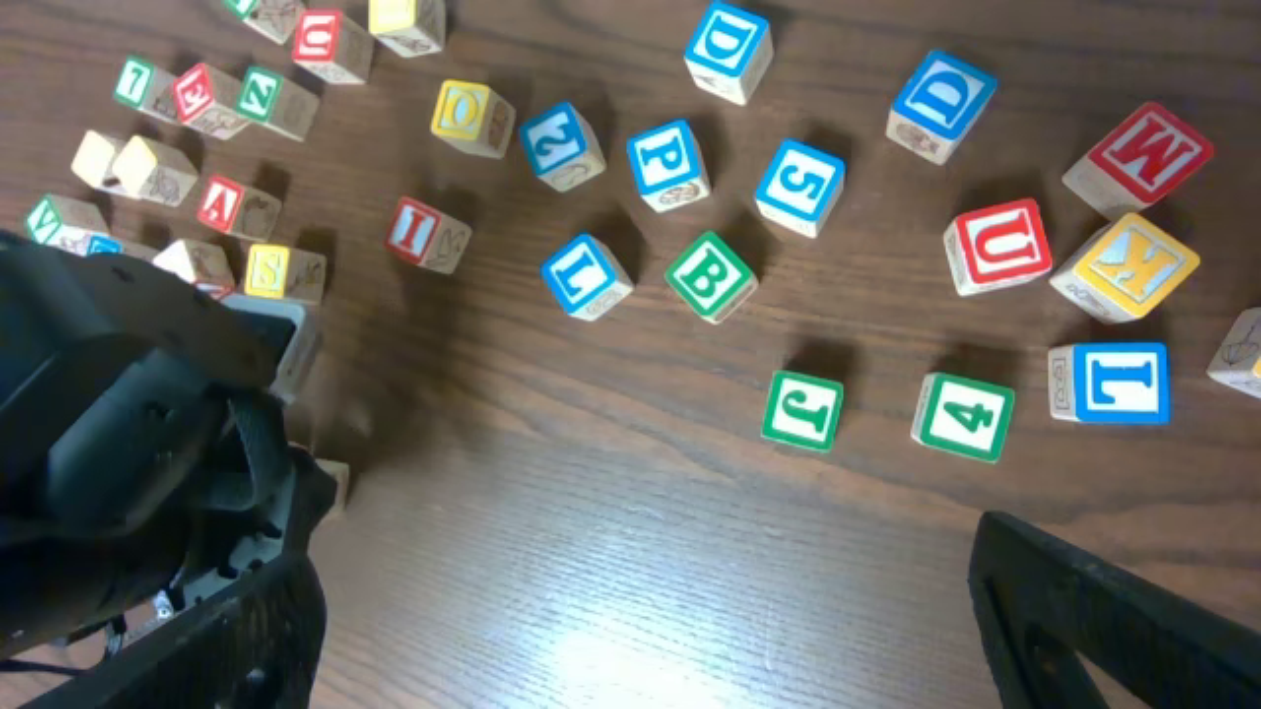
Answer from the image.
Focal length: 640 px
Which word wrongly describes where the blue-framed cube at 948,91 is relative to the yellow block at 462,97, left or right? left
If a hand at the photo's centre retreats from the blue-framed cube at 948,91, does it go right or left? left
